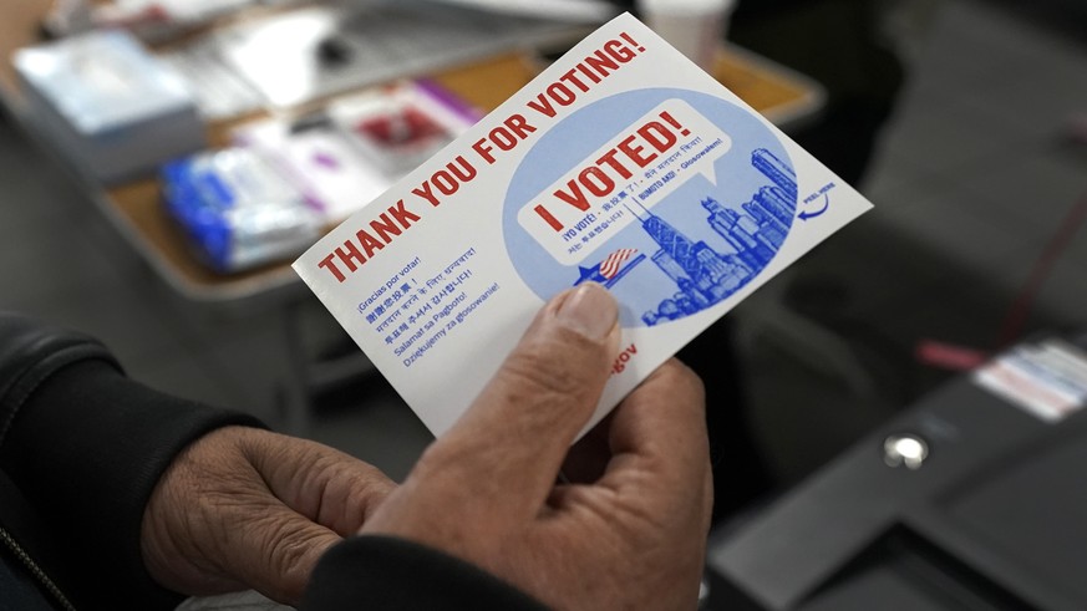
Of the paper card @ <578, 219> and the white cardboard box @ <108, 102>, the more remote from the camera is the white cardboard box.
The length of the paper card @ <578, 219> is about 16.6 cm.
